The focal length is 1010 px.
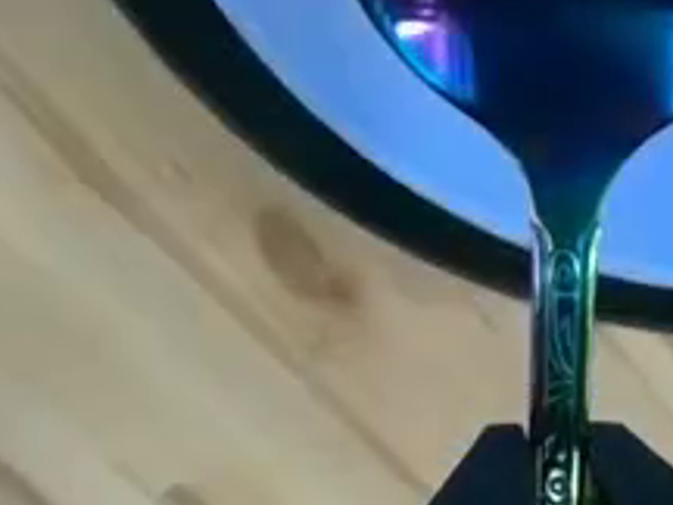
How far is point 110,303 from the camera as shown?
0.29 m

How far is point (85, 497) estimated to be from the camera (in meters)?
0.35

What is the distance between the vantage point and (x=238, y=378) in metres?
0.29

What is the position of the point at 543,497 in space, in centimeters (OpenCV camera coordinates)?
(1.8, 2.1, 8.6)

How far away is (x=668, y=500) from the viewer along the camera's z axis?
82 mm

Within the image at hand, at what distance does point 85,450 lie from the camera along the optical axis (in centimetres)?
33.5

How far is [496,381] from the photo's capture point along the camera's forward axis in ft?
0.84

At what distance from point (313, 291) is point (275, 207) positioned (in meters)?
0.03

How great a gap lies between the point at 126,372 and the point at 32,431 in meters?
0.05

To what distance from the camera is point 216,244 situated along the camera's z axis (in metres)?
0.27

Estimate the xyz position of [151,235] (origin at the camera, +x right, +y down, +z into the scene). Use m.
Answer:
(-0.047, -0.004, 0.273)

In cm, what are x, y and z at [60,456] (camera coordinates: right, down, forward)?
(-8.9, 6.7, 34.2)

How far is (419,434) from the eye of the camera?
0.908 feet

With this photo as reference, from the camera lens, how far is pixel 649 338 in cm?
23.3
